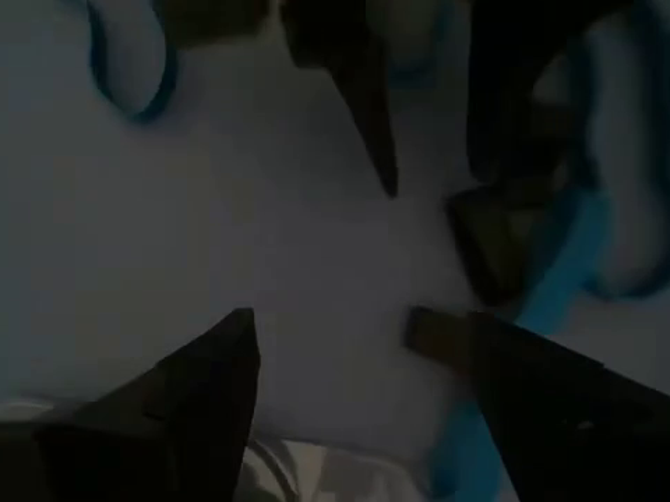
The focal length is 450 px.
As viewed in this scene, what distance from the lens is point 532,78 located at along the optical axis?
0.551ft

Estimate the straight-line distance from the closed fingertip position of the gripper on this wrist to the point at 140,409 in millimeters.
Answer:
60

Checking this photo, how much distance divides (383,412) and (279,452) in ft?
0.178

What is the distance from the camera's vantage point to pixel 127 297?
0.218 meters

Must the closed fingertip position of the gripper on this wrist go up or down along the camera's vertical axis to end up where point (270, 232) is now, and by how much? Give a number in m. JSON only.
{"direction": "up", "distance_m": 0.029}

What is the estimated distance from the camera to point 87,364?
0.709 feet

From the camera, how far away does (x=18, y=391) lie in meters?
0.215

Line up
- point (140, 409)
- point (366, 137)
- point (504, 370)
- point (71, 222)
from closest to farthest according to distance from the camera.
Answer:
point (140, 409)
point (504, 370)
point (366, 137)
point (71, 222)

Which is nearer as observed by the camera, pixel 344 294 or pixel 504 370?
pixel 504 370

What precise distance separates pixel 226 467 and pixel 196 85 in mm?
190

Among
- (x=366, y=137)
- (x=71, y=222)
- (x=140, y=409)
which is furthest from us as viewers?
(x=71, y=222)

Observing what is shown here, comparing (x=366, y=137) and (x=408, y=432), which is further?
(x=408, y=432)

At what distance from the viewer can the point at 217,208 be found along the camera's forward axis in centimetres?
22.0

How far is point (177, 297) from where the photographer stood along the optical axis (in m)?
0.219

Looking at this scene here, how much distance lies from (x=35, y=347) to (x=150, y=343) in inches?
2.21

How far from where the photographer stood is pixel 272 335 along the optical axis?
220 mm

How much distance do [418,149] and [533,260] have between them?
0.076 meters

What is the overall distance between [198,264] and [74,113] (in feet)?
0.315

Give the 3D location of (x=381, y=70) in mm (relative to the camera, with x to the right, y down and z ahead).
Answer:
(16, -63, 158)

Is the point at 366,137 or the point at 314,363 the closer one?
the point at 366,137

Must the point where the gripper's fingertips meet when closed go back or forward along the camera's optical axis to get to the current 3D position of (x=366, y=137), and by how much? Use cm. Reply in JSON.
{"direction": "forward", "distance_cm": 7.0}

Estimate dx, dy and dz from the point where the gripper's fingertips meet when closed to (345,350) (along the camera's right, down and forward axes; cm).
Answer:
(-0.3, 2.9, 11.2)

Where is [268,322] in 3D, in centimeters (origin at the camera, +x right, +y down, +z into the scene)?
(-3.3, 3.5, 22.0)

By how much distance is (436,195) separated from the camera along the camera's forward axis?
0.736 ft

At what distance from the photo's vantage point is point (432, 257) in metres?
0.224

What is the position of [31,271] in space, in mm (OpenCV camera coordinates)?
(-149, 10, 216)

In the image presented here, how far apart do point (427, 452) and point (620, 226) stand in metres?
0.147
